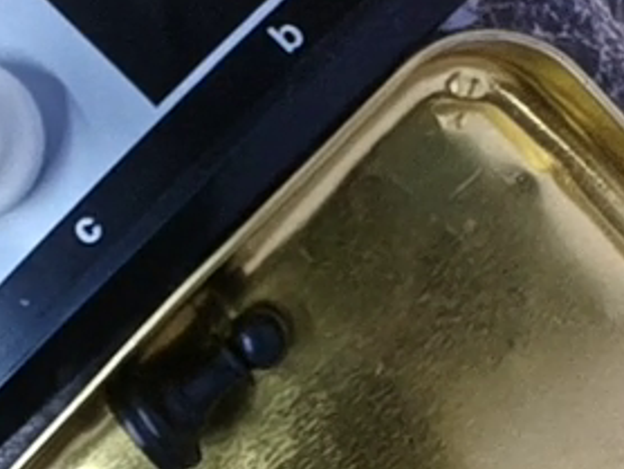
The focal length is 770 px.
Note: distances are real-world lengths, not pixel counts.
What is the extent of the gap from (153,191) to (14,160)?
0.016 meters

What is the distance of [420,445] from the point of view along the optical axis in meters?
0.106

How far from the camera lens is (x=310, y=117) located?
8.6 cm

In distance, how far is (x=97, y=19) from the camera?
0.083 meters

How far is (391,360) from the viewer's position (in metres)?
0.105

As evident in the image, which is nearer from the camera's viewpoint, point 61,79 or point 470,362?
point 61,79

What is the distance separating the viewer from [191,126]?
0.085 metres

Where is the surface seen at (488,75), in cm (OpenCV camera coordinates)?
(2.3, -2.1, 9.9)

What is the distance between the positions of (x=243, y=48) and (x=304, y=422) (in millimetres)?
52

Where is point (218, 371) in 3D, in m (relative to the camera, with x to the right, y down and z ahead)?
(-0.012, 0.017, 0.095)

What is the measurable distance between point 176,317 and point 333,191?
0.086ft

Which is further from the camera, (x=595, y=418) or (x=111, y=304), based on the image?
(x=595, y=418)

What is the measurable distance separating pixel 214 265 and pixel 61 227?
1.8 cm

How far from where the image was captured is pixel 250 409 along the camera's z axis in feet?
0.342

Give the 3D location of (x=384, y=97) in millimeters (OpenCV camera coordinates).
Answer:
(9, -16, 87)

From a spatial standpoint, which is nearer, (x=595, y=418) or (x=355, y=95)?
(x=355, y=95)

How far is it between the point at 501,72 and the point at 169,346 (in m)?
0.056

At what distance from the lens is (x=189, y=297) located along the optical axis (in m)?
0.093

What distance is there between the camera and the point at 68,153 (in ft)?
0.277

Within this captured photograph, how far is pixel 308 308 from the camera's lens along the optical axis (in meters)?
0.103

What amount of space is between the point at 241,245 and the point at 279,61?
0.025 meters
